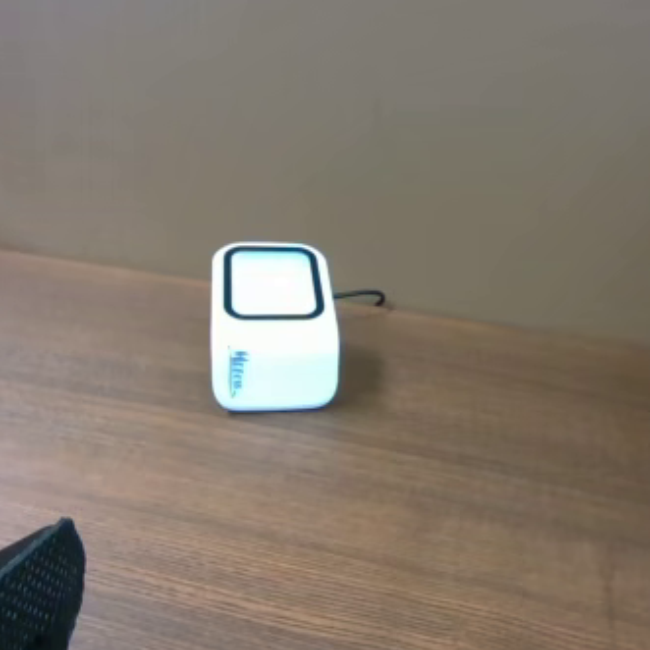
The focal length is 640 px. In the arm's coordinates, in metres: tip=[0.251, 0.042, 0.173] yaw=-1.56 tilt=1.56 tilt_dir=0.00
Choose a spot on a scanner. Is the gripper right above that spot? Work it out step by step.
Scanner: at (275, 326)
Spot straight below the gripper: below the image
Offset right in the image ≈ -0.068 m
Offset up in the image ≈ 0.333 m
Image right, in the arm's axes = (cos(yaw), sin(yaw)) = (cos(-1.56), sin(-1.56)) = (0.011, -1.000)
Image up, in the arm's axes = (-sin(yaw), cos(yaw)) = (1.000, 0.011)
Move = offset right × image right + offset up × image up = -0.068 × (0.011, -1.000) + 0.333 × (1.000, 0.011) = (0.332, 0.072) m
Target = tip + move = (0.251, 0.042) + (0.332, 0.072) = (0.583, 0.114) m
Length of the move = √(0.332² + 0.072²) = 0.340 m
Lined up (within 0.02 m)? 0.340 ≥ 0.02, so no
